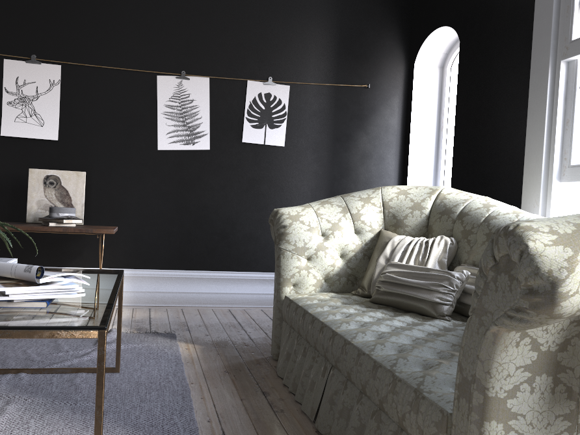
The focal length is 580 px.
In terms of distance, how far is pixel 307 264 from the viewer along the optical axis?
355cm

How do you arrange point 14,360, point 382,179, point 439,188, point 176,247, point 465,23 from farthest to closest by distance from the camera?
point 382,179 > point 176,247 > point 465,23 > point 439,188 > point 14,360

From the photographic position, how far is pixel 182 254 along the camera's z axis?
5.23m

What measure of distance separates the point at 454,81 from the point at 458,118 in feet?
3.03

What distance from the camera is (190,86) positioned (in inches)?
205

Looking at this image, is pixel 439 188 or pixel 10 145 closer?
pixel 439 188

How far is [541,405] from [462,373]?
19 centimetres

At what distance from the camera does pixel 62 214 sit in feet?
14.3

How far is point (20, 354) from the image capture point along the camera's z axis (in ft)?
10.9

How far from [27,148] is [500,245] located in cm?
453

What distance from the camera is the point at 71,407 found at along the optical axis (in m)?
2.54

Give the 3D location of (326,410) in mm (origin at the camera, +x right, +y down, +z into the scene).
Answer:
(155, 814, 2417)

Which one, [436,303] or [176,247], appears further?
[176,247]

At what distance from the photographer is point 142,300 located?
5.11 meters

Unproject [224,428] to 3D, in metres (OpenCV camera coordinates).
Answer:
(-0.28, 0.89, 2.42)

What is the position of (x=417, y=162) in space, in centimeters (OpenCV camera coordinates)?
(124, -54, 567)

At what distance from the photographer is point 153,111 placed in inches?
202

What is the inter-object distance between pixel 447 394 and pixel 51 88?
4.40 metres

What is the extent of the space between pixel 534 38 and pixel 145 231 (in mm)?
3417

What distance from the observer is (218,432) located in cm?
238

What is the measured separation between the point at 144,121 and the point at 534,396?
4361mm

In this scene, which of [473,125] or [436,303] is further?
[473,125]

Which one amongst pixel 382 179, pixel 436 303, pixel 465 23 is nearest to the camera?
pixel 436 303
